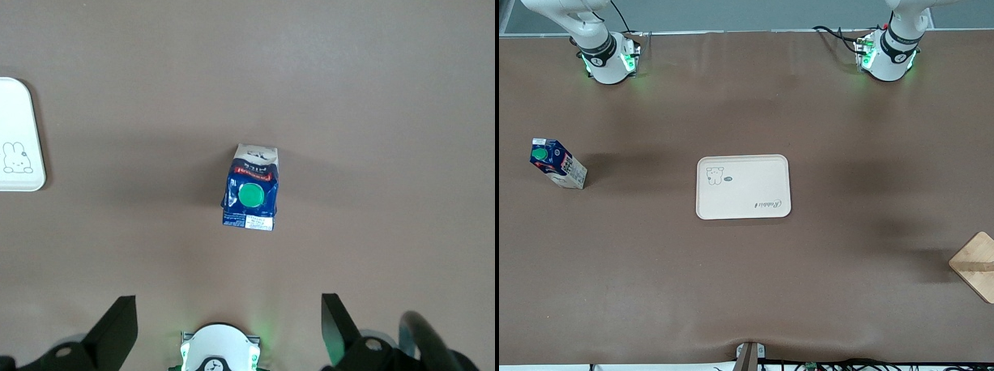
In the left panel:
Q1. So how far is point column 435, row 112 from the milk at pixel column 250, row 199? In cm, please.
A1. Close to 40.5 centimetres.

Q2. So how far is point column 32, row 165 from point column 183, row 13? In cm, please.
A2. Close to 42.2 centimetres.

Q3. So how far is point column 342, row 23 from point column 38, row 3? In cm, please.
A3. Close to 52.8 centimetres.

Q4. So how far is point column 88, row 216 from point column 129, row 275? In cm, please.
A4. Close to 16.1 centimetres.

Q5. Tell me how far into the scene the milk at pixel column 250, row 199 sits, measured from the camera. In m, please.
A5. 0.422 metres or so.

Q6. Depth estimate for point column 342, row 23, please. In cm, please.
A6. Roughly 53.3 centimetres.

